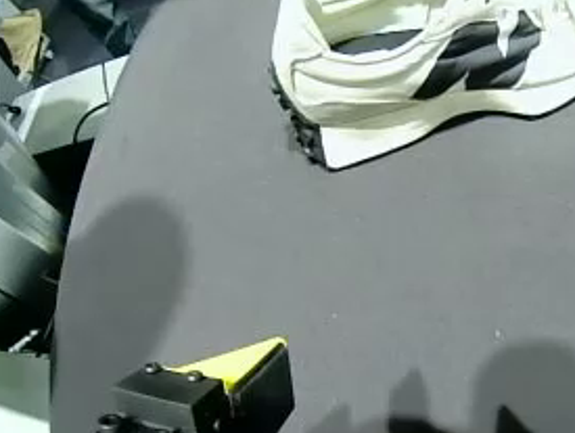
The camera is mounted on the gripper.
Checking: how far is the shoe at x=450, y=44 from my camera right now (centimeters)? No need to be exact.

approximately 24 cm

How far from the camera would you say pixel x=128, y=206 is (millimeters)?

approximately 372 mm

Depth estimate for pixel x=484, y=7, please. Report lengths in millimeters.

approximately 224 mm

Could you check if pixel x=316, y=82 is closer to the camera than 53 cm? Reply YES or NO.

YES

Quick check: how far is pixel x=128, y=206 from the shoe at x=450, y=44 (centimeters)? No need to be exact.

approximately 29 cm

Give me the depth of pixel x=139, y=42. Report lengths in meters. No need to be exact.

approximately 0.49 m

